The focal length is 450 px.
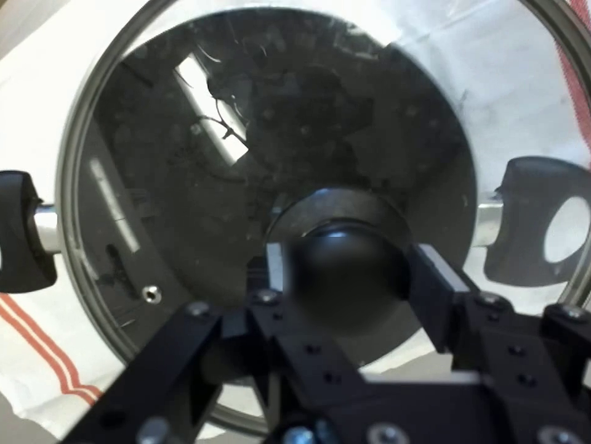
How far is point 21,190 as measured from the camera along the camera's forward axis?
26.3cm

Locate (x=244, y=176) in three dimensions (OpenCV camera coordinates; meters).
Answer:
(-0.024, -0.021, 0.207)

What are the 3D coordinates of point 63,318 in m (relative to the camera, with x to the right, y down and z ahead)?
(-0.229, 0.095, 0.432)

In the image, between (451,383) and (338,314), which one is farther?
(338,314)

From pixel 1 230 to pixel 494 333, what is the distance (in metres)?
0.280

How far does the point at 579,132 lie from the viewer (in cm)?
34.3

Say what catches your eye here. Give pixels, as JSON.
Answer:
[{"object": "glass lid", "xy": [269, 123]}]

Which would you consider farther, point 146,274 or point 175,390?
point 146,274

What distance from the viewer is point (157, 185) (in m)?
0.206

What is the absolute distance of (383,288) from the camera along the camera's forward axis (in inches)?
6.50

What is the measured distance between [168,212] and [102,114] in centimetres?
5.2

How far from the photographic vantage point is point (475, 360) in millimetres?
109

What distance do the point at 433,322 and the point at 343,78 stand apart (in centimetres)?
11.1

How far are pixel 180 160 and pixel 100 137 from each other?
0.118 ft

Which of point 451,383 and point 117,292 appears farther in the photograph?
point 117,292

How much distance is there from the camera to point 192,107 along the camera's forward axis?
7.72 inches

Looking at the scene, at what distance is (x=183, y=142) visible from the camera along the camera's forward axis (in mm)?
201

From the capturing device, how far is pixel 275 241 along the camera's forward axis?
17.6cm
